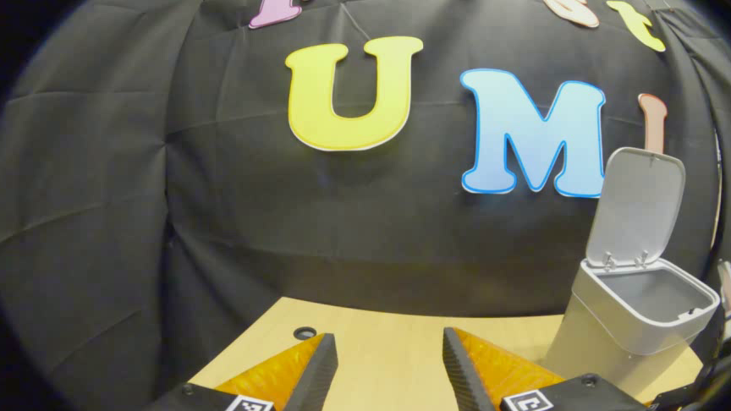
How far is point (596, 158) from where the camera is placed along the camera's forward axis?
42.7 centimetres

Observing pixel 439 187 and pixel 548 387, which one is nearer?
pixel 548 387

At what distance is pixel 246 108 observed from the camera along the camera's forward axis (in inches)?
25.26

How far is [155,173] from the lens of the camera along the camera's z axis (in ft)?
2.232

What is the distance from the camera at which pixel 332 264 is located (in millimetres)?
661

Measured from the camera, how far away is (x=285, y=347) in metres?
0.517

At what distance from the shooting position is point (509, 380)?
0.075 m

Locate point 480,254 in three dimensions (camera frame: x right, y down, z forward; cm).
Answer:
(25.9, 12.5, 56.5)

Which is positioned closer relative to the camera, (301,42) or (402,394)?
(402,394)

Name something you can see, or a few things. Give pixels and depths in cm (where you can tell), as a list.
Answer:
- table (385, 336): 56.8 cm
- bin (639, 319)

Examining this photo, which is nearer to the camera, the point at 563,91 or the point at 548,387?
the point at 548,387

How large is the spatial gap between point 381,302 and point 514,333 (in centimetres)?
35.7

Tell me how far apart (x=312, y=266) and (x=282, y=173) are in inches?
11.02

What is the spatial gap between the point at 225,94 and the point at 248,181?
312 mm

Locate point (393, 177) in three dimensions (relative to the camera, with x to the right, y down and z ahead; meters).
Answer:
(0.061, -0.071, 0.584)

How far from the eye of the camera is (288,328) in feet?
1.945

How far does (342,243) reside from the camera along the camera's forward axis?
64.0 centimetres

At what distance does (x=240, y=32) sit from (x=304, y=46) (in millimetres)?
287
